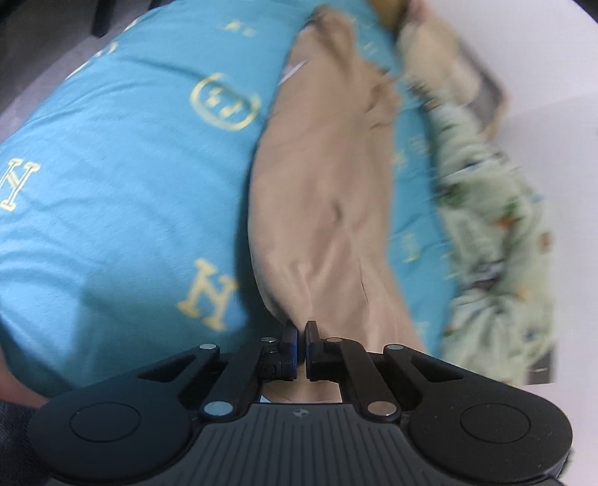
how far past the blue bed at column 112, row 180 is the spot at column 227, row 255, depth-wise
The spot at column 227, row 255 is farther by 0.062 metres.
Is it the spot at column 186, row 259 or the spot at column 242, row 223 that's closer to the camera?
The spot at column 186, row 259 is nearer the lens.
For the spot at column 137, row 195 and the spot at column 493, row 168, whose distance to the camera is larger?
Farther: the spot at column 493, row 168
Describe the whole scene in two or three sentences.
A long, rumpled tan cloth lies across a blue sheet printed with yellow letters and a round design. Pale green patterned fabric is bunched up on the right beside a white wall, and a dark floor shows at the top left. The black jaws of a gripper are at the bottom of the view, by the near end of the tan cloth.
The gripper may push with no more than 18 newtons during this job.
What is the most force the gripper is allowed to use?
18 newtons
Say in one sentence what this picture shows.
A black gripper is over a tan piece of cloth that lies on a blue surface with yellow letters, which looks like a bed.
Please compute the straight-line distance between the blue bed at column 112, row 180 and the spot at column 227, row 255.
0.128 metres or so.
